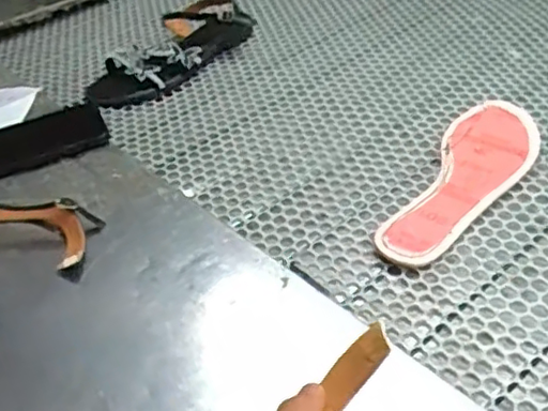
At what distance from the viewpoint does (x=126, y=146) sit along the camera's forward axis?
2.370ft

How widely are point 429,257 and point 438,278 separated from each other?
21 millimetres

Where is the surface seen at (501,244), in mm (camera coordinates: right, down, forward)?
(193, 33, 574)

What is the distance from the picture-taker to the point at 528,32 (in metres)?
0.85

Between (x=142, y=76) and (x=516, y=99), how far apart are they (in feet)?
1.42

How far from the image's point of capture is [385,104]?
0.75 metres

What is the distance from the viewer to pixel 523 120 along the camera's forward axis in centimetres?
67.0

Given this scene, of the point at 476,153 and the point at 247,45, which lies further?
the point at 247,45

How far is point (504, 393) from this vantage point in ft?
1.53

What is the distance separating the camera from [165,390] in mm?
444

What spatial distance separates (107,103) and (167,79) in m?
0.08

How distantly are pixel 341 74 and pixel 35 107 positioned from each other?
14.21 inches

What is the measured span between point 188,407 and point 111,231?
0.20 meters

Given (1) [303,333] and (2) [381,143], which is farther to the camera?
(2) [381,143]

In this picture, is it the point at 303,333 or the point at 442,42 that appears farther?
the point at 442,42

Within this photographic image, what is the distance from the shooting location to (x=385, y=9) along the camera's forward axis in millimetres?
951

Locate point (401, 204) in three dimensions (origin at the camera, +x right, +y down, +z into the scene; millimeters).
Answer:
(118, 0, 616)

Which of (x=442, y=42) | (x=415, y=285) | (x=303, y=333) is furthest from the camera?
(x=442, y=42)

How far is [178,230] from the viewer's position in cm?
56.8

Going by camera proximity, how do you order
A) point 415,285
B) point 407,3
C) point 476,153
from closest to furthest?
point 415,285 → point 476,153 → point 407,3

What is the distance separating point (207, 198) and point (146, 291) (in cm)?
14.7

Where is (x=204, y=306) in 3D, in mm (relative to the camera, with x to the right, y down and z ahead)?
(-53, 78, 507)

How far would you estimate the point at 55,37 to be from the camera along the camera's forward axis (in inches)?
38.41
